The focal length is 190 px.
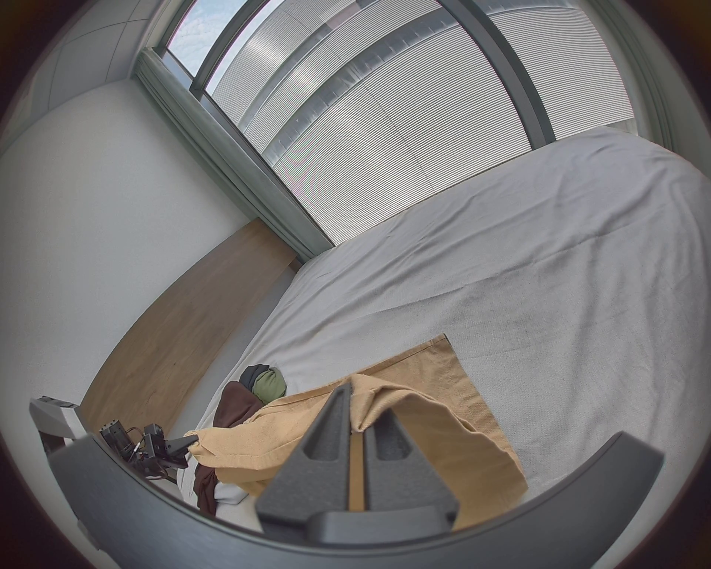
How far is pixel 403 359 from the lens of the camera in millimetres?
300

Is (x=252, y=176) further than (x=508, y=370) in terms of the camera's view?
Yes

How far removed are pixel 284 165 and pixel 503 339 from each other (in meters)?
1.329

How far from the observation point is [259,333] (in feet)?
2.843

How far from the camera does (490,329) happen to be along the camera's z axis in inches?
9.71

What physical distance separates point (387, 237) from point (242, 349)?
0.893 meters

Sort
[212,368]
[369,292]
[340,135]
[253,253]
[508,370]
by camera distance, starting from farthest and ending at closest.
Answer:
[253,253], [340,135], [212,368], [369,292], [508,370]

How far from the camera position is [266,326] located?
869mm

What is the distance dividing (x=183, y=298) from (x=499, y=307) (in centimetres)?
114.5

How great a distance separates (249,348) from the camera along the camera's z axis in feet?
2.651

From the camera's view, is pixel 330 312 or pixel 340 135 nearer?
pixel 330 312

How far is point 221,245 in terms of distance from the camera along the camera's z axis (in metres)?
0.951

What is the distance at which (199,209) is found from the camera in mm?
948

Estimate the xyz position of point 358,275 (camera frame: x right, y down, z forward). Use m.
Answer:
(0.011, -0.033, 0.667)

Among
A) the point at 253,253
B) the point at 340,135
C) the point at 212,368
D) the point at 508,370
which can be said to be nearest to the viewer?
the point at 508,370

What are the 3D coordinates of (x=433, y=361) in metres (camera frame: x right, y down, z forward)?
(0.115, 0.113, 0.261)

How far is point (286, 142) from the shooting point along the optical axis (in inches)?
37.19

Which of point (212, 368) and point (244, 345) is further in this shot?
point (244, 345)

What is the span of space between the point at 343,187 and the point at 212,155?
886 millimetres

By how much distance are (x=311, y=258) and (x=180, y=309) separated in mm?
868

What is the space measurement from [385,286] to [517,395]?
0.381 m

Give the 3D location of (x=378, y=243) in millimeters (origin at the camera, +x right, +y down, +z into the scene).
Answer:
(97, -173, 790)

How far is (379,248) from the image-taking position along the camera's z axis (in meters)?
0.745
